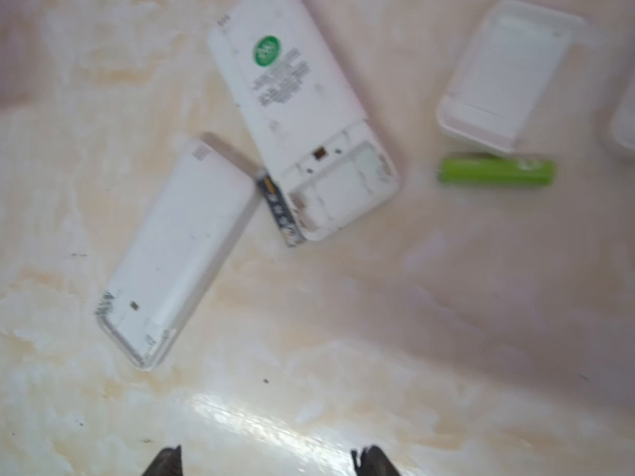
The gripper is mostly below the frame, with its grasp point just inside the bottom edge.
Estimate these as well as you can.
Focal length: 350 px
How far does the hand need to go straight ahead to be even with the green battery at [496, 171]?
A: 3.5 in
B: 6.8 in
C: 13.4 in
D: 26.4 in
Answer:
A
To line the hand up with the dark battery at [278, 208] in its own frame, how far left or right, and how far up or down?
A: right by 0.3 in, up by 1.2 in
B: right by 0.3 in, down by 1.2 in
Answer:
A
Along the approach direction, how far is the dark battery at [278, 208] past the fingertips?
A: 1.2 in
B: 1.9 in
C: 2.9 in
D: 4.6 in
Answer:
D
